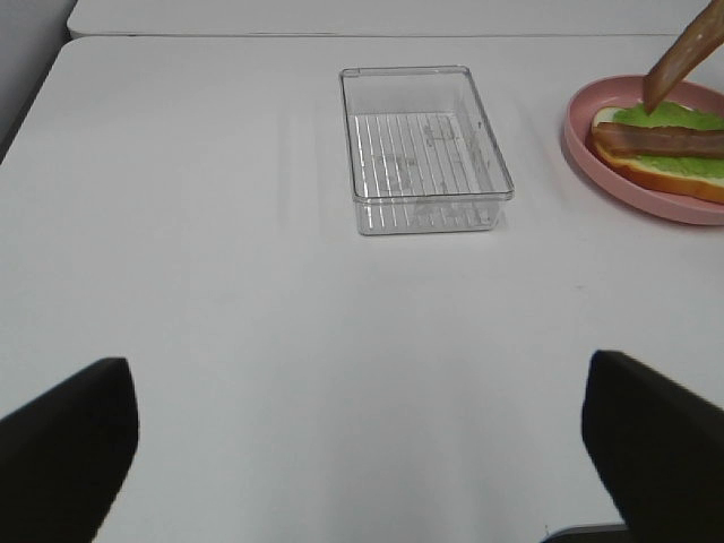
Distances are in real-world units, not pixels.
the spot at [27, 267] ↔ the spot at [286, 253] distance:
20.3 centimetres.
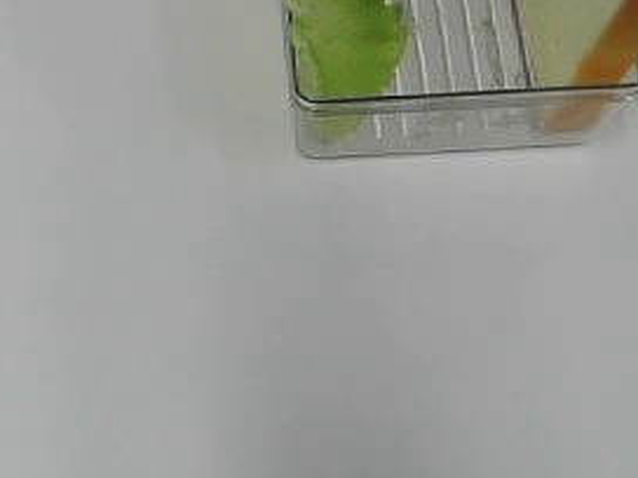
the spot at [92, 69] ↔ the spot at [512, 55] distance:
17.7 centimetres.
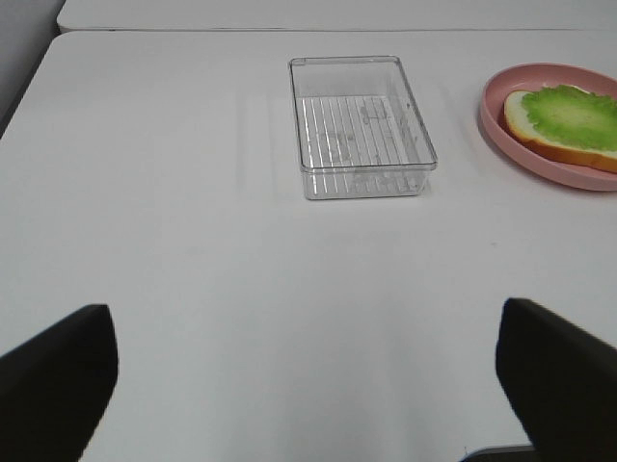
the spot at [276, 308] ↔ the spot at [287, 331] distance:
2.3 centimetres.
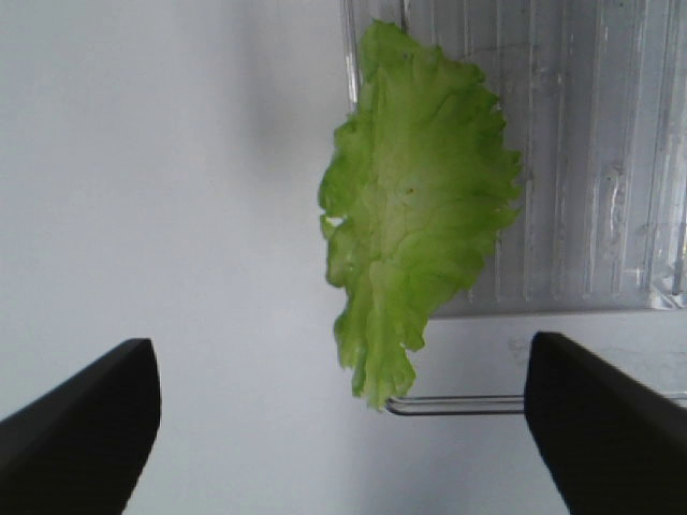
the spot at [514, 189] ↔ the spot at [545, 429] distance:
10.7 centimetres.
